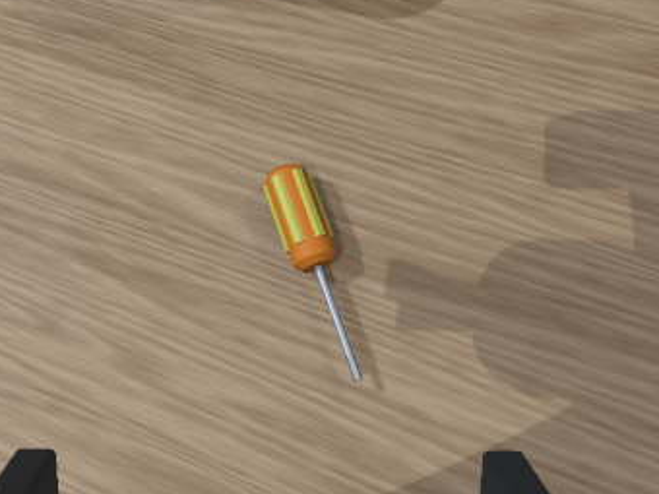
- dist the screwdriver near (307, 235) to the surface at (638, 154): 15 cm
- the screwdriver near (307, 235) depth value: 30 cm
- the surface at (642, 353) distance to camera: 29 cm
